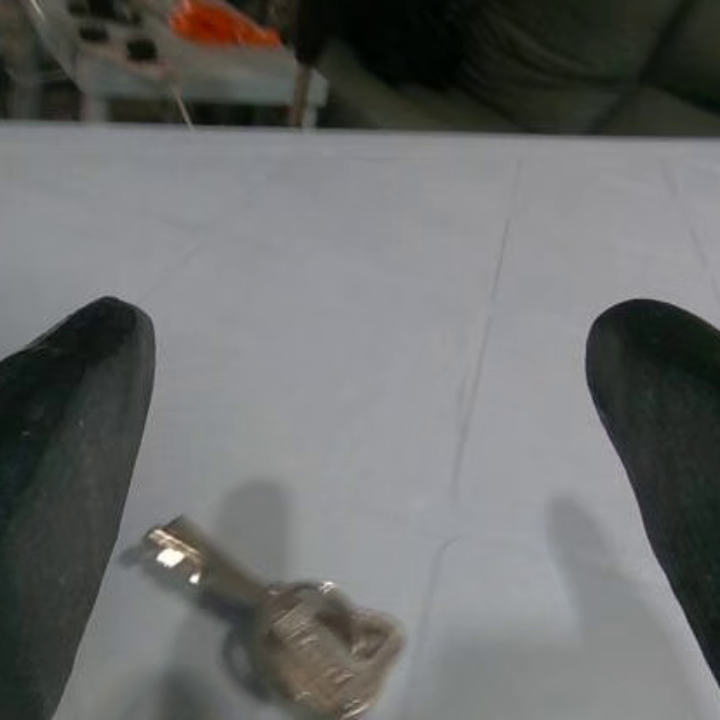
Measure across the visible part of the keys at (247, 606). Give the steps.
Physical size ~ 5.9 cm
Edge pixels: (145, 546), (382, 686)
Apparent size = sqrt((382 - 145)**2 + (686 - 546)**2) = 275 px
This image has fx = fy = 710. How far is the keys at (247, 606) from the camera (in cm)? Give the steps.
Distance = focal length * physical size / apparent size = 710 * 5.9 / 275 = 15.2 cm
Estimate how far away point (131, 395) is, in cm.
9.1
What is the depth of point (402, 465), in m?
0.200
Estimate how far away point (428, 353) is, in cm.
25.0
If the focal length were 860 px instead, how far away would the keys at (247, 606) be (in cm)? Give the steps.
Distance = focal length * physical size / apparent size = 860 * 5.9 / 275 = 18.5 cm
